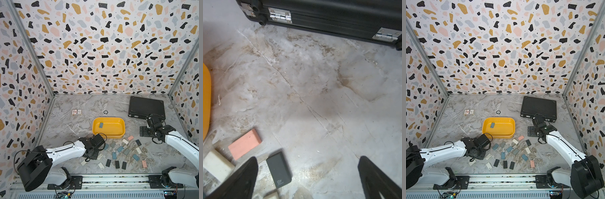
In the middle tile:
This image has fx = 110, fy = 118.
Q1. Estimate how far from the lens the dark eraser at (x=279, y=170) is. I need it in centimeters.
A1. 17 cm

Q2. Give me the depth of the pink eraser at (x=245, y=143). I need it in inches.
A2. 7 in

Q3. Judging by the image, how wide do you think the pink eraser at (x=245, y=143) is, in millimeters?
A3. 24 mm

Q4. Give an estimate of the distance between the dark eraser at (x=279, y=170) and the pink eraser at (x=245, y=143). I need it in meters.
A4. 0.07 m

